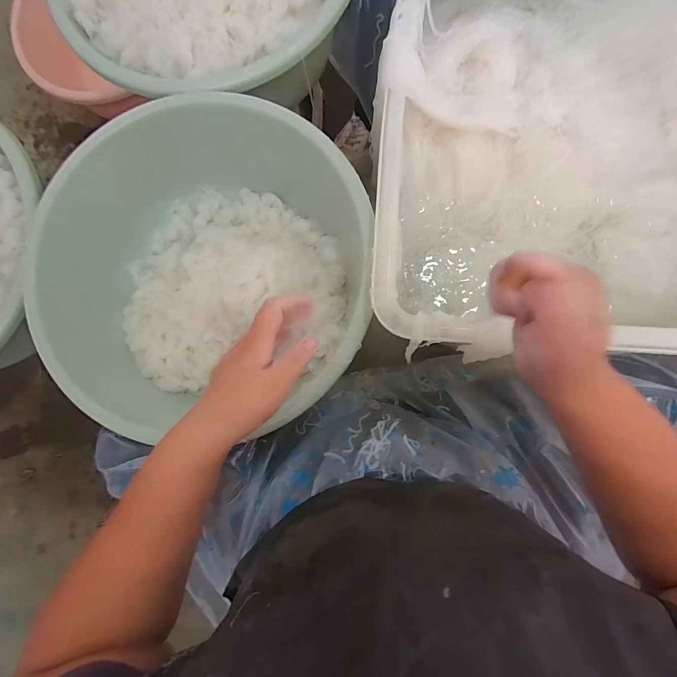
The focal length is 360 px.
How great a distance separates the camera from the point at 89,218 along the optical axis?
1.772 feet

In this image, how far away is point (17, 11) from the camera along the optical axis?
0.805 m

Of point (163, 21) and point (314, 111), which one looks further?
point (314, 111)

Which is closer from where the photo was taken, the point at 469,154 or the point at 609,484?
the point at 609,484

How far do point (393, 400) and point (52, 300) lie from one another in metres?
0.526

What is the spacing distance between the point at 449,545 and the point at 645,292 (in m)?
0.471

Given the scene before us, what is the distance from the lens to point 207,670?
18.8 cm

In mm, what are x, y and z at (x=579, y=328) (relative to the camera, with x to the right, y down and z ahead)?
(145, -6, 216)

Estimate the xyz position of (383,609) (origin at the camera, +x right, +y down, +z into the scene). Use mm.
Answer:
(24, 143, 189)

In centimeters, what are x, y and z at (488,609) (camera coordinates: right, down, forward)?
(7.6, 13.8, 18.3)

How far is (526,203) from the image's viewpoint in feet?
1.660

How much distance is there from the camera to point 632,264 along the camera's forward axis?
484mm

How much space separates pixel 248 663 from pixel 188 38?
0.687 m

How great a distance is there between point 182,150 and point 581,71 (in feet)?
2.003

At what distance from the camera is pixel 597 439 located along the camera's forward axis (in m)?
0.248

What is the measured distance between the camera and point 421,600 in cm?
18.9

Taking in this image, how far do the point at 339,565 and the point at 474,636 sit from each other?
3.28 inches

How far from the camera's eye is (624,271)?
48.5cm

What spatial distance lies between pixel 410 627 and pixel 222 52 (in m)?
0.672

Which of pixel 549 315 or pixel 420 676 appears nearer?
pixel 420 676

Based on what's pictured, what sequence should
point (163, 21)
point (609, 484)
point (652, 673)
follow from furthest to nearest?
1. point (163, 21)
2. point (609, 484)
3. point (652, 673)

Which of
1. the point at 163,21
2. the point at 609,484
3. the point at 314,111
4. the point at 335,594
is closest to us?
the point at 335,594

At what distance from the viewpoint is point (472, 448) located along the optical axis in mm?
423
